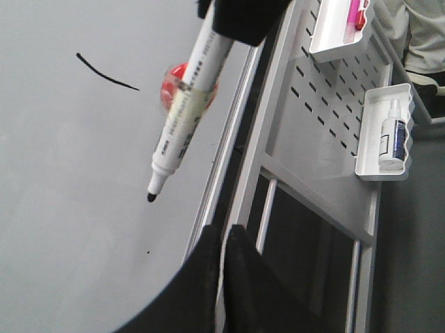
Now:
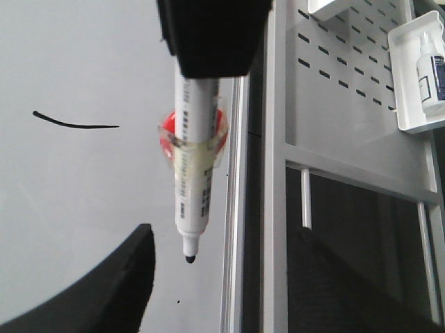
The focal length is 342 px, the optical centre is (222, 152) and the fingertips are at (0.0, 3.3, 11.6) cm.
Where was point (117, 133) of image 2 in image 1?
[136, 95]
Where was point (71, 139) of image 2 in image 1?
[97, 88]
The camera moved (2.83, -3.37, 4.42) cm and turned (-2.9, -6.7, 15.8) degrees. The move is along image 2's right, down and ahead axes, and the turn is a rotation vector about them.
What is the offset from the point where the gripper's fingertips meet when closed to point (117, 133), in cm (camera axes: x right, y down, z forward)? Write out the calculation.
Same point in image 1: (136, 95)
Lens distortion: small
Without the rotation = (136, 95) rotated by (2.9, 6.7, -15.8) degrees = (162, 99)
Shift in x = 162 - 117 = 45 px
Pixels from centre = 162 - 222 = -60 px
Depth = (focal length × move right - pixels from centre × move ahead) / shift = (342 × 2.83 - (-60) × 4.42) / 45 = (967.86 - (-265.2)) / 45 = 1233.06 / 45 = 27.4 cm
Right of the camera = (x - centre x) × depth / focal length = (117 - 222) × 27.4 / 342 = -8.4 cm
Down from the camera = (y - centre y) × depth / focal length = (133 - 152) × 27.4 / 342 = -1.5 cm
Offset = (right, down, depth) - fingertips = (-8.4, -1.5, 27.4) - (0.0, 3.3, 11.6) = (-8.4, -4.8, 15.8) cm
Would the fingertips close on that exact spot? no
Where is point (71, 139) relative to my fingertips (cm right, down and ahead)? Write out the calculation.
Same point in image 1: (97, 88)
Lens distortion: small
Without the rotation = (97, 88) rotated by (2.9, 6.7, -15.8) degrees = (125, 103)
Shift in x = 125 - 71 = 54 px
Pixels from centre = 125 - 222 = -97 px
Depth = (focal length × move right - pixels from centre × move ahead) / shift = (342 × 2.83 - (-97) × 4.42) / 54 = (967.86 - (-428.74)) / 54 = 1396.6 / 54 = 25.9 cm
Right of the camera = (x - centre x) × depth / focal length = (71 - 222) × 25.9 / 342 = -11.4 cm
Down from the camera = (y - centre y) × depth / focal length = (139 - 152) × 25.9 / 342 = -1.0 cm
Offset = (right, down, depth) - fingertips = (-11.4, -1.0, 25.9) - (0.0, 3.3, 11.6) = (-11.4, -4.3, 14.3) cm
Would the fingertips close on that exact spot? no
